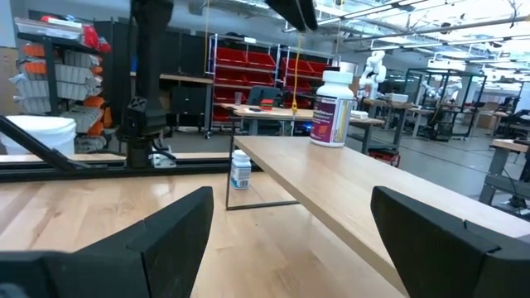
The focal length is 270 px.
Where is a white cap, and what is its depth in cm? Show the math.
Pixel: (335, 77)
Edge pixels: (323, 75), (352, 78)
Size in the image = √((352 - 323)² + (78 - 75)²) = 29 px
Actual size ≈ 4.9 cm
Depth = focal length × actual size / size in the image = 270 × 4.9 / 29 = 45.6 cm
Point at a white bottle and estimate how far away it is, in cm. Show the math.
Pixel: (334, 103)
Edge pixels: (315, 105), (350, 111)
Size in the image = √((350 - 315)² + (111 - 105)²) = 36 px
Actual size ≈ 6.2 cm
Depth = focal length × actual size / size in the image = 270 × 6.2 / 36 = 46.5 cm
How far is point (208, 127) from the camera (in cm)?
371.0
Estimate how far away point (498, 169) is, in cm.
209.1
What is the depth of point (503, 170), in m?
2.079
